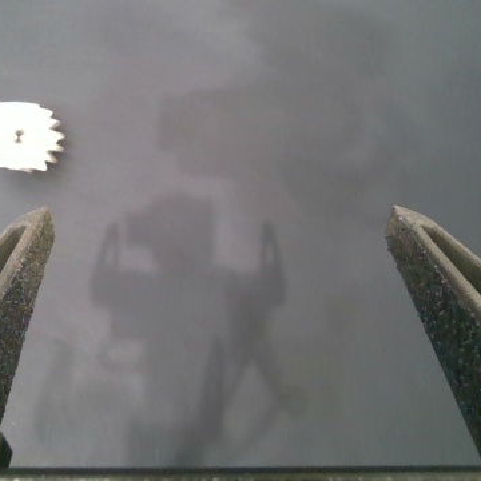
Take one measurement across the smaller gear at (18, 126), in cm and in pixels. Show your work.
Physical span ≈ 4.3 cm
Endpoints: (14, 168), (22, 102)
Span in the image = √((22 - 14)² + (168 - 102)²) = 66 px
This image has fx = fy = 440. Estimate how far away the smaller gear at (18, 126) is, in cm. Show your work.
Depth = focal length × physical span / span in the image = 440 × 4.3 / 66 = 28.7 cm
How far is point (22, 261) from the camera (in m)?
0.100
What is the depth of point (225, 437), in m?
0.305
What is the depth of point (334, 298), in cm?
30.0
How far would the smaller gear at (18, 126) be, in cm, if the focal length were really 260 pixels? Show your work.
Depth = focal length × physical span / span in the image = 260 × 4.3 / 66 = 16.9 cm
